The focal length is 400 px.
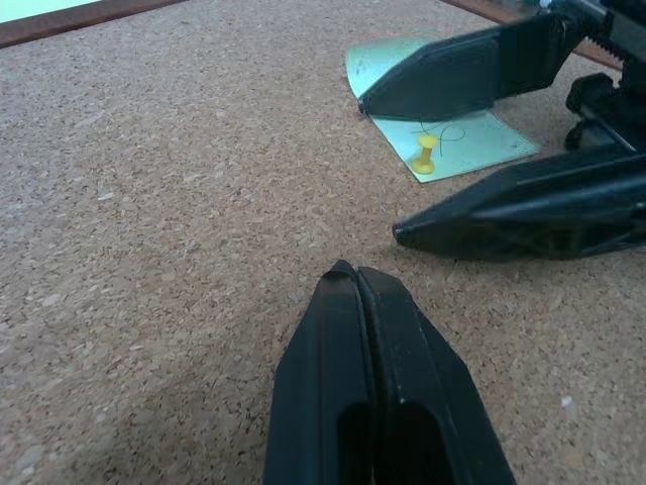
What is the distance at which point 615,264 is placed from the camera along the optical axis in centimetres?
11.8

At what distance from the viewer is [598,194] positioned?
0.281ft

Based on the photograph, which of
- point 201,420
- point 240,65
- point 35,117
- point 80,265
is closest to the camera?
point 201,420

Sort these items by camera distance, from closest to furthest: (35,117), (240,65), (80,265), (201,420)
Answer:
(201,420), (80,265), (35,117), (240,65)

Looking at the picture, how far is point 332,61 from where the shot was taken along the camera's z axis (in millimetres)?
179

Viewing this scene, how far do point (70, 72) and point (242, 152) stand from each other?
3.41 inches

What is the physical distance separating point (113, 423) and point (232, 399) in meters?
0.02

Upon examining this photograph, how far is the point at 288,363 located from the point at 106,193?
0.281 feet

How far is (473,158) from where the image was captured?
143mm

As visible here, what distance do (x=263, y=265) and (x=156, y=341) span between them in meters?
0.03

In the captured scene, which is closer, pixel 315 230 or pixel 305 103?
pixel 315 230

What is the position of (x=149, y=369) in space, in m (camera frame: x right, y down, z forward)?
(-0.039, 0.028, 0.088)

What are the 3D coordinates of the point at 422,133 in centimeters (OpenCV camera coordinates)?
(3.8, -4.2, 14.9)

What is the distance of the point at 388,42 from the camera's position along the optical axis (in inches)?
7.61

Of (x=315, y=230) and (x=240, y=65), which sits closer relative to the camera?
(x=315, y=230)

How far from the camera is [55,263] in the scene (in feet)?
0.34

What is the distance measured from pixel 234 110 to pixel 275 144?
0.03 m

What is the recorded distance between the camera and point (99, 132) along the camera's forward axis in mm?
136

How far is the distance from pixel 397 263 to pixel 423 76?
73 mm

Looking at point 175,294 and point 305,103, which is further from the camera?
point 305,103

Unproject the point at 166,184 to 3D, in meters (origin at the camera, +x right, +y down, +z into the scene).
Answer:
(-0.049, -0.019, 0.123)

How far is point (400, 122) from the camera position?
0.15m

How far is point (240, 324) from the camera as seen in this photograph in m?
0.10
